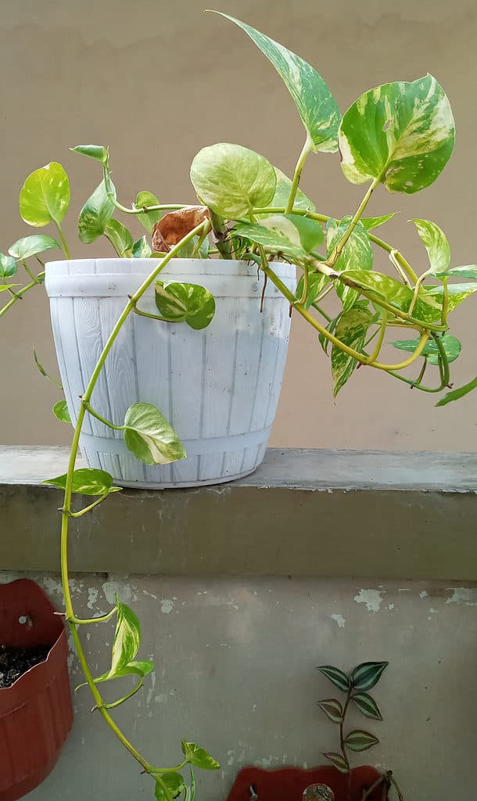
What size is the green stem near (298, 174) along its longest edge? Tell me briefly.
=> Measured along its longest side, the green stem near (298, 174) is about 6.2 centimeters.
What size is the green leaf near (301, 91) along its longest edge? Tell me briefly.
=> Measured along its longest side, the green leaf near (301, 91) is about 13.7 centimeters.
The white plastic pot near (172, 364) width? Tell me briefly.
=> The estimated width of the white plastic pot near (172, 364) is 21.6 centimeters.
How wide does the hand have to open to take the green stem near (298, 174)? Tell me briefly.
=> The breadth of the green stem near (298, 174) is about 0.5 centimeters.
